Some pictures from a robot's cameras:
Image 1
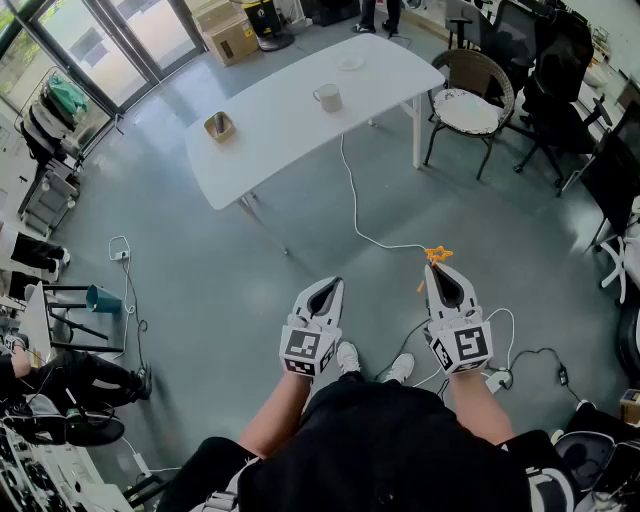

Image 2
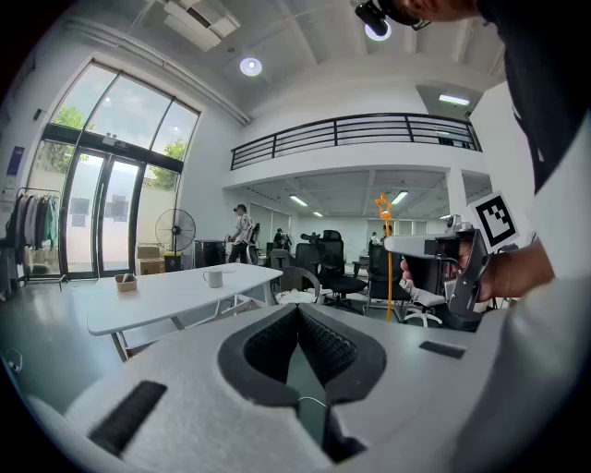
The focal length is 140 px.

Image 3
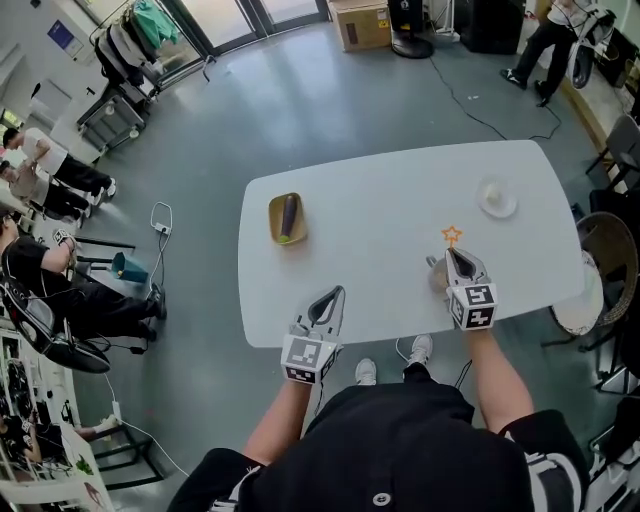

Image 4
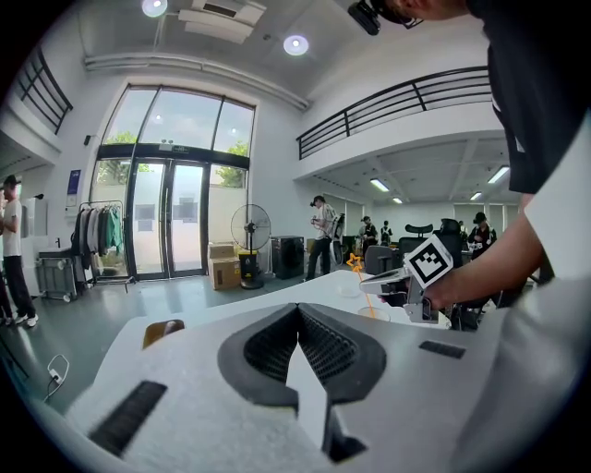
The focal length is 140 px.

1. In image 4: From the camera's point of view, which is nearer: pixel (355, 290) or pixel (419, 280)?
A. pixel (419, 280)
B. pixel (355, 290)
A
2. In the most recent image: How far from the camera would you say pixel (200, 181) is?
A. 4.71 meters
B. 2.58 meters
B
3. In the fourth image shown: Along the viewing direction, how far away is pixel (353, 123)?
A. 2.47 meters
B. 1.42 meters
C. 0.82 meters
A
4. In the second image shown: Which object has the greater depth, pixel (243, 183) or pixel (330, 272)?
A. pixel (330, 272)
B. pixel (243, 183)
B
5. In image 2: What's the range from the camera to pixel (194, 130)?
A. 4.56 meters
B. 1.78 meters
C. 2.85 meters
C
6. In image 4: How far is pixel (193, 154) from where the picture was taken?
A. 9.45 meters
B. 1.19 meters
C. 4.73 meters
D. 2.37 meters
D
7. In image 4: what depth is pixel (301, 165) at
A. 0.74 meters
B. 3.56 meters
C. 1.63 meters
B
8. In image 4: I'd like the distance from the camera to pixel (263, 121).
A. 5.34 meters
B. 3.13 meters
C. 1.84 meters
B
